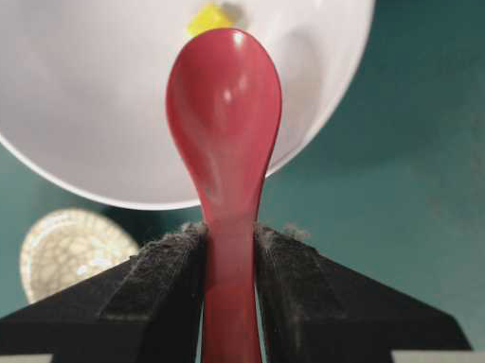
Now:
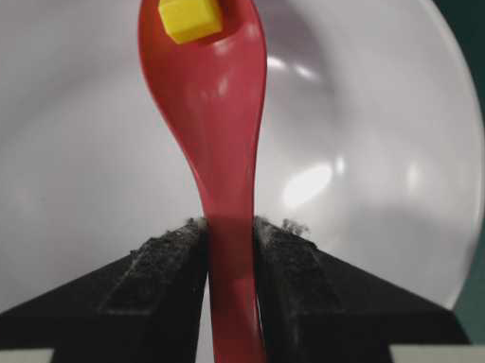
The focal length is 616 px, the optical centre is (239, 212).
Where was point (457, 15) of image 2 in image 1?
out of view
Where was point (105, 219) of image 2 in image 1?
[87, 21]
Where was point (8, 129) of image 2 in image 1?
out of view
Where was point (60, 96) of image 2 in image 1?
out of view
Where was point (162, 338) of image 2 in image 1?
on the gripper
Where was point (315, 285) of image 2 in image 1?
on the gripper
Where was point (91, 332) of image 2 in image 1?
on the gripper
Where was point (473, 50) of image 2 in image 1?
out of view
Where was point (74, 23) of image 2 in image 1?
out of view
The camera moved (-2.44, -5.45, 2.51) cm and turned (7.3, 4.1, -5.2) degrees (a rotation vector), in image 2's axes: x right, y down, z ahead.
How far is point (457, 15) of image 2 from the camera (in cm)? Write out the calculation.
In image 1: out of view, so can't triangulate
Depth by eye ≈ 21.4 cm
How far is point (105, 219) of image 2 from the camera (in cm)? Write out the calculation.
In image 1: (87, 21)
Lens distortion: small
Without the rotation = (87, 21) rotated by (-7.3, -4.1, 5.2) degrees = (59, 87)
Disparity in y = 87 − 219 = -132 px
Pixels from centre = 87 − 212 = -125 px
Depth = (focal length × move down − pixels from centre × move ahead) ÷ disparity = (616 × (-5.45) − (-125) × 2.51) ÷ (-132) = (-3357.2 − (-313.75)) ÷ (-132) = -3043.45 ÷ (-132) = 23.1 cm
